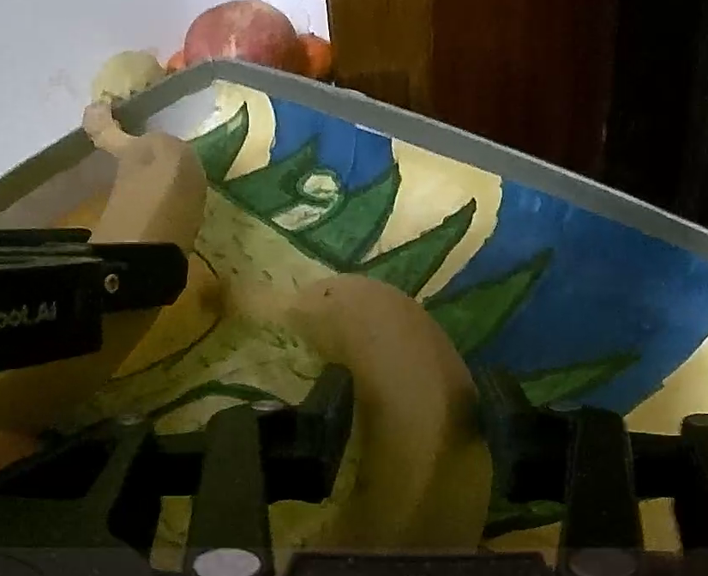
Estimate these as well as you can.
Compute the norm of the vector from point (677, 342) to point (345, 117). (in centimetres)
16.8 cm

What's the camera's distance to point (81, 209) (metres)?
0.287 m

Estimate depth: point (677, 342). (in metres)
0.192 m

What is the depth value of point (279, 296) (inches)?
9.3 in

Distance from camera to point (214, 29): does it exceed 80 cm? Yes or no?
no

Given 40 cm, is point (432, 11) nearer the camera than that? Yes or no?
yes

